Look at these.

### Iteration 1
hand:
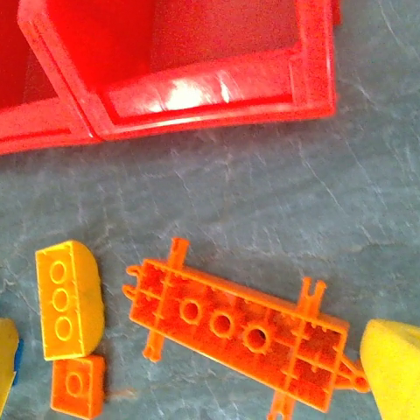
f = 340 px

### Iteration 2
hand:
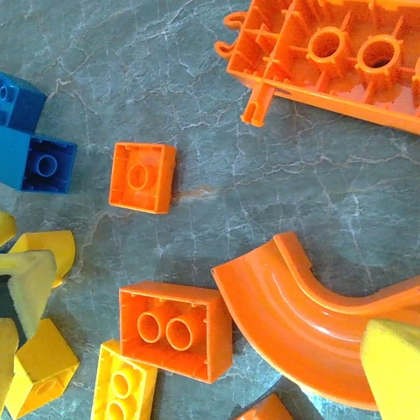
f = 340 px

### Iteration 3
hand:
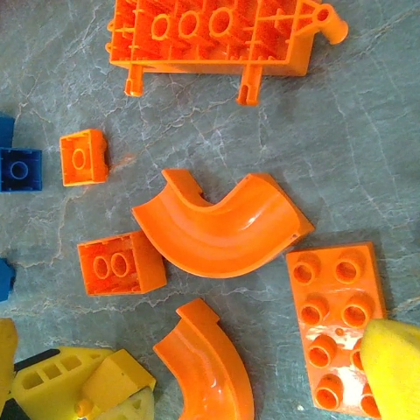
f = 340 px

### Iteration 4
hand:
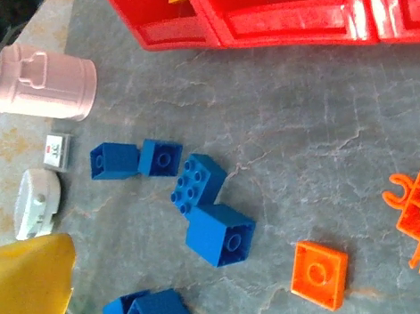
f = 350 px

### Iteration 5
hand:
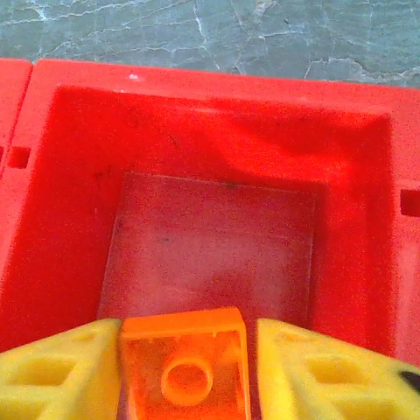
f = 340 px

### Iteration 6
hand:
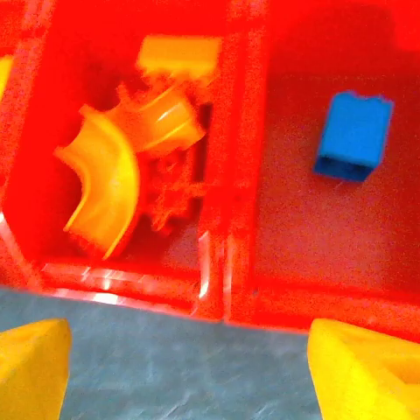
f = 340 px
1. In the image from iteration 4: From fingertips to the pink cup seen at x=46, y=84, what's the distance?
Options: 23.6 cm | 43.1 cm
43.1 cm
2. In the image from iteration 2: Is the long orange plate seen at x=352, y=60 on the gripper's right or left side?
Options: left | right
right
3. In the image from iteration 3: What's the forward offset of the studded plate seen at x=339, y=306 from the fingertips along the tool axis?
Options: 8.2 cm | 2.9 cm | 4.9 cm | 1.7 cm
2.9 cm
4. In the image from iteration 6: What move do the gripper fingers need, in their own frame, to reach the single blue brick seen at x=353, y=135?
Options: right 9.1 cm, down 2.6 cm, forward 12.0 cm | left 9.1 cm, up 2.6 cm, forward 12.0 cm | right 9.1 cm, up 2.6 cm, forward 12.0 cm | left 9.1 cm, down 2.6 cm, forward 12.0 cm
right 9.1 cm, up 2.6 cm, forward 12.0 cm
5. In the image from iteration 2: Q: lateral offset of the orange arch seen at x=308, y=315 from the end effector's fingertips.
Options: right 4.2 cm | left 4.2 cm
right 4.2 cm
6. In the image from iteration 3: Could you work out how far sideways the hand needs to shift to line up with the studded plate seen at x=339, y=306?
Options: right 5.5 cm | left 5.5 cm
right 5.5 cm
